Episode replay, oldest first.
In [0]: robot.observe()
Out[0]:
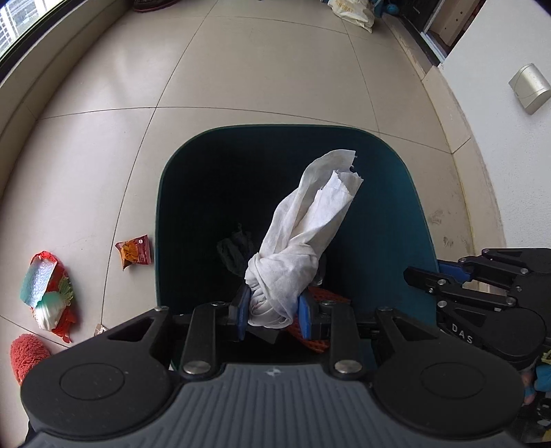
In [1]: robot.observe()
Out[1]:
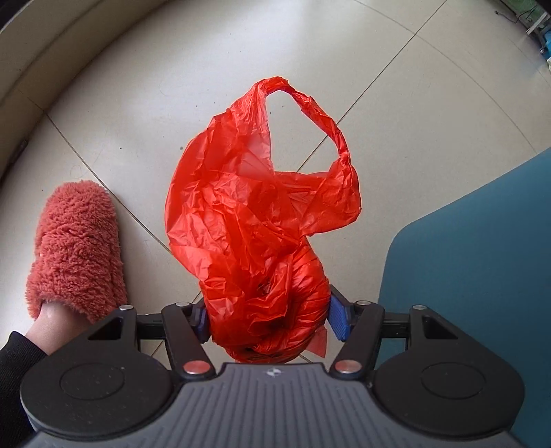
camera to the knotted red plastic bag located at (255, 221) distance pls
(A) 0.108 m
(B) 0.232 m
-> A
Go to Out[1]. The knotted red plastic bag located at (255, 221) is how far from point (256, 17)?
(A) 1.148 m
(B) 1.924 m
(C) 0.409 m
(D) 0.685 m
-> C
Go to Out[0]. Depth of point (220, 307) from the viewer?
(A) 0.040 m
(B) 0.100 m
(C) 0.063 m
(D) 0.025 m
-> B
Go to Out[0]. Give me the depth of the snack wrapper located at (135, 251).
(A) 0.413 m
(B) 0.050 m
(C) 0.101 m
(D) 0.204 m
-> A
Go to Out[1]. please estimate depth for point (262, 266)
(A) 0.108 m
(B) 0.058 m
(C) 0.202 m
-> A
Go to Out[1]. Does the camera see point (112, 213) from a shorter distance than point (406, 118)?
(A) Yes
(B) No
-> A
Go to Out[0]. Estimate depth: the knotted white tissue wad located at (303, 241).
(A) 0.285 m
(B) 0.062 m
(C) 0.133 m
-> C
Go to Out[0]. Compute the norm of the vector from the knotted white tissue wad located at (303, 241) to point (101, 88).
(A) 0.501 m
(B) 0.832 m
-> B
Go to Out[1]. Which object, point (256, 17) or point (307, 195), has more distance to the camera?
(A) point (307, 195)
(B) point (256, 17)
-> B
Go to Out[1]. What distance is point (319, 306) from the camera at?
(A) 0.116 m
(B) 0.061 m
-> A
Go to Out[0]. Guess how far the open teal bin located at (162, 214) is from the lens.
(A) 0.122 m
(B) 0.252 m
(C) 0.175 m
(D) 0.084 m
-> C
